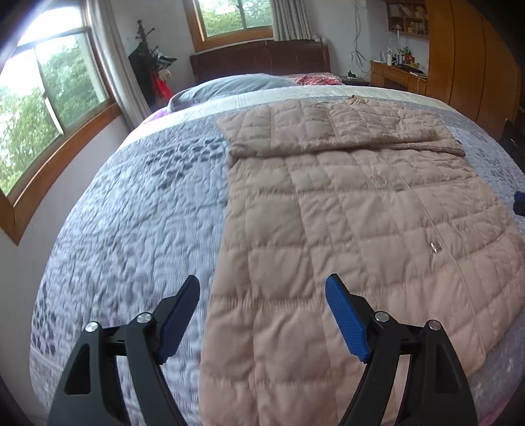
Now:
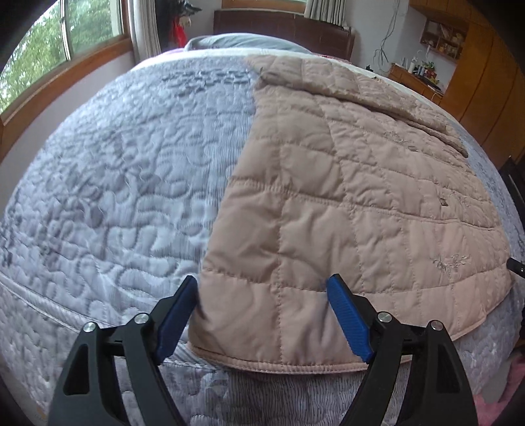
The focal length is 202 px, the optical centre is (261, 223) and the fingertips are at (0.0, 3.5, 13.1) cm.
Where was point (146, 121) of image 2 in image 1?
[139, 224]
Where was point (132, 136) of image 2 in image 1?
[129, 242]
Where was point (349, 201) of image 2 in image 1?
[319, 296]
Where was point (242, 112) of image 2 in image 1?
[218, 203]
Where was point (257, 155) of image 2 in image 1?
[228, 271]
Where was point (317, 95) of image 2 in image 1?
[288, 157]
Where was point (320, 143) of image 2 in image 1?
[288, 235]
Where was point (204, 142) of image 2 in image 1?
[188, 249]
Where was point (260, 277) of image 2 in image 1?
[240, 377]
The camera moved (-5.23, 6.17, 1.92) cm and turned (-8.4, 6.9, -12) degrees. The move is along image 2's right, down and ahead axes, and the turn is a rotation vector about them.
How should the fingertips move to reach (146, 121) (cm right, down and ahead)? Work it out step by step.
Same point in image 1: (139, 224)
Lens distortion: too large to triangulate
Depth by eye ~ 21.3 cm
Right of the camera ~ -15.5 cm
Down from the camera ~ -13.6 cm
From the fingertips = (right, down, depth) - fingertips = (-15.5, -13.6, 21.3) - (0.0, 3.5, 13.1) = (-15.5, -17.1, 8.2) cm
If I closed now, would that point be between the fingertips? no
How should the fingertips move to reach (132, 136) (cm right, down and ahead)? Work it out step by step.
Same point in image 1: (129, 242)
Lens distortion: too large to triangulate
Depth by eye ~ 19.6 cm
Right of the camera ~ -16.2 cm
Down from the camera ~ -10.9 cm
From the fingertips = (right, down, depth) - fingertips = (-16.2, -10.9, 19.6) - (0.0, 3.5, 13.1) = (-16.2, -14.4, 6.5) cm
If I closed now, would that point be between the fingertips? no
